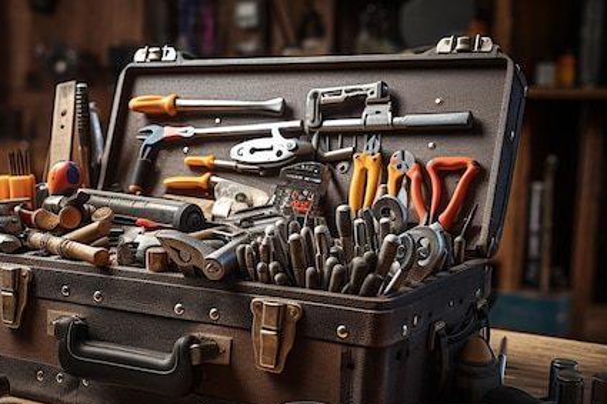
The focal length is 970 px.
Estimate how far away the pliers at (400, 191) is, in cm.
164.0
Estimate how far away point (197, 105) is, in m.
1.870
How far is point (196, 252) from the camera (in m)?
1.325
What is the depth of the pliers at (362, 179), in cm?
166.6
